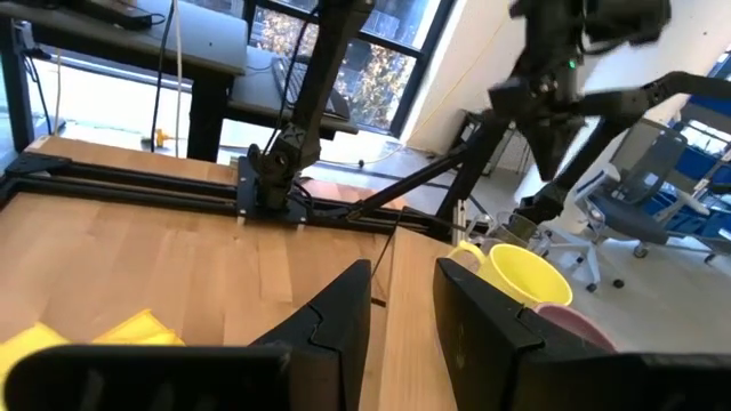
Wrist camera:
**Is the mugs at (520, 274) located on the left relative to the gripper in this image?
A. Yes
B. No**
B

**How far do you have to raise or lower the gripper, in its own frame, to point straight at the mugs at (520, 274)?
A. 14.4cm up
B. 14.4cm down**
B

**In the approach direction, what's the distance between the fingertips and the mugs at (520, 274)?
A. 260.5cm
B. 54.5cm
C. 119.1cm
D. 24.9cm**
D

